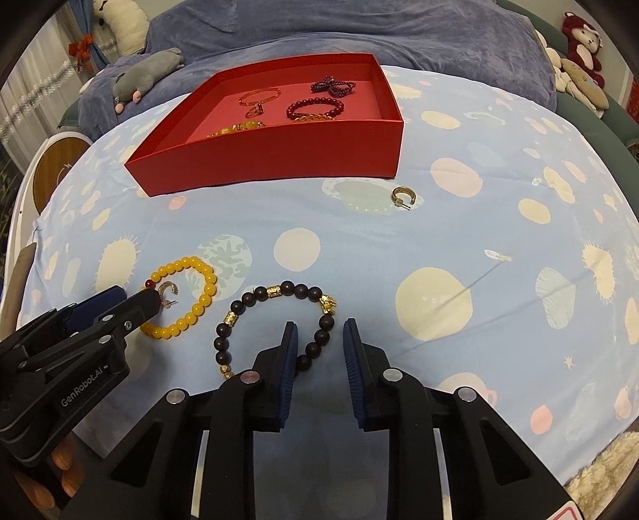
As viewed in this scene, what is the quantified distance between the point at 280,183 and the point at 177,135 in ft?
0.577

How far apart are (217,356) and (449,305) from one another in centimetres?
13.2

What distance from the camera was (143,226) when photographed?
18.5 centimetres

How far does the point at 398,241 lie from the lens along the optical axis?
0.489ft

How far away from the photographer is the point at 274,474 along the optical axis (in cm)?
9.0

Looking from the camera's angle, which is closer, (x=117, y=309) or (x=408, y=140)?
(x=117, y=309)

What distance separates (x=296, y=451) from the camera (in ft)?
0.315

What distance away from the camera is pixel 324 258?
14.9cm

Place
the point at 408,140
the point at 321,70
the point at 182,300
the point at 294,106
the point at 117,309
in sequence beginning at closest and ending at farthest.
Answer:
1. the point at 117,309
2. the point at 182,300
3. the point at 408,140
4. the point at 294,106
5. the point at 321,70

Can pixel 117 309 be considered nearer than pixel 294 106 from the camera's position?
Yes

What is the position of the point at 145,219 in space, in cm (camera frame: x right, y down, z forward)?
(-16.6, -4.8, 18.9)

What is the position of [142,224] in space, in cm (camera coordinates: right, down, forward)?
(-16.8, -4.3, 18.7)

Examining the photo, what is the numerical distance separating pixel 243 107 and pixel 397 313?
0.322m

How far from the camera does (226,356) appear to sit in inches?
4.84

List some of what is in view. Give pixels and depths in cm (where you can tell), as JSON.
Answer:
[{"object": "red box", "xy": [279, 152], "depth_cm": 16.1}, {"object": "dark bead bracelet", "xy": [293, 288]}]

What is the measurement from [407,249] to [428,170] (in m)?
0.084

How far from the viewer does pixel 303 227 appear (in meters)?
0.162

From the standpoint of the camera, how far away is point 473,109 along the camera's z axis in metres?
0.238
